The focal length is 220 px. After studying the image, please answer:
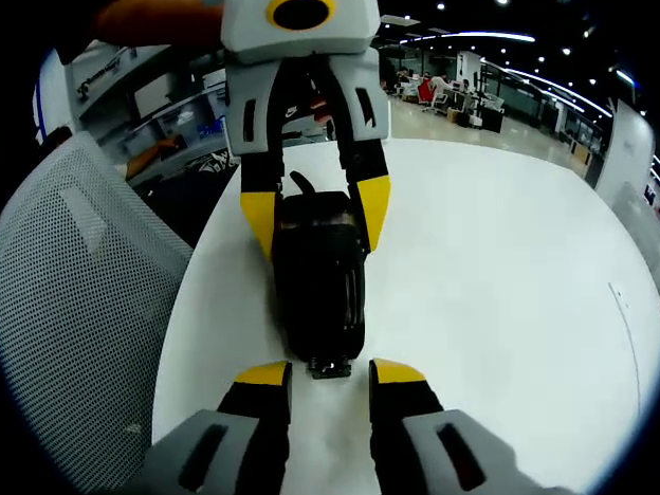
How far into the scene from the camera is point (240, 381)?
7.7cm

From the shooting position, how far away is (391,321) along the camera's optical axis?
0.151 metres

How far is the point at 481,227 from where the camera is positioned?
0.215 m

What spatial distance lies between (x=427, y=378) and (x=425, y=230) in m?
0.147

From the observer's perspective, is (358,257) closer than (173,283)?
Yes

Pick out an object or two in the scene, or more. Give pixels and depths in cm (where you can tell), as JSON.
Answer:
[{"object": "chair", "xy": [74, 292]}, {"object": "tape measure", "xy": [318, 274], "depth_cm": 9.7}]

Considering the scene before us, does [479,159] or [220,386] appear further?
[479,159]

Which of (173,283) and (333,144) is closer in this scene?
(173,283)

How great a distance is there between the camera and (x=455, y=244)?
19.9cm

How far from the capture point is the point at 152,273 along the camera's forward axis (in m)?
0.174

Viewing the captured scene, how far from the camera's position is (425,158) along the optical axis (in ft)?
1.153

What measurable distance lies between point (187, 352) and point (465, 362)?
8.24 inches

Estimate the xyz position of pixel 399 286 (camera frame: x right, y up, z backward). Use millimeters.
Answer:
(56, -31, -172)

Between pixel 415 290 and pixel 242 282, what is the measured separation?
14.6 cm

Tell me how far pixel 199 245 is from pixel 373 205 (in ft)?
0.667

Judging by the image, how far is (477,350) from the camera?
4.86 inches

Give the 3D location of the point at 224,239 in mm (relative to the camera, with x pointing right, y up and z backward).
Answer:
(-117, 10, -230)

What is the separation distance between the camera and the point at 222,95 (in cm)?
81.3
